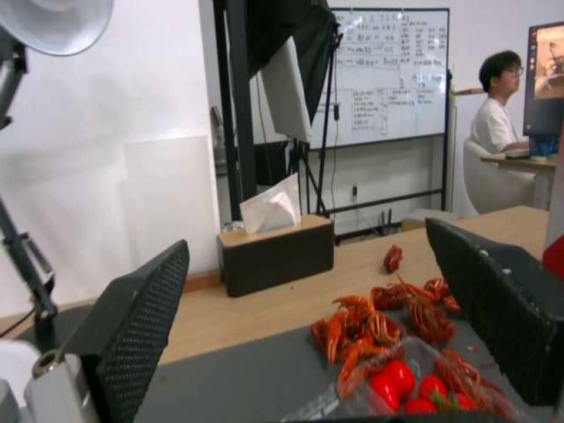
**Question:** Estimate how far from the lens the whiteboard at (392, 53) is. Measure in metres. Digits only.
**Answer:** 2.587

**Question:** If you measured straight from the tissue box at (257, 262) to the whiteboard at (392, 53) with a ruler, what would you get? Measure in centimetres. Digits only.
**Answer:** 258.3

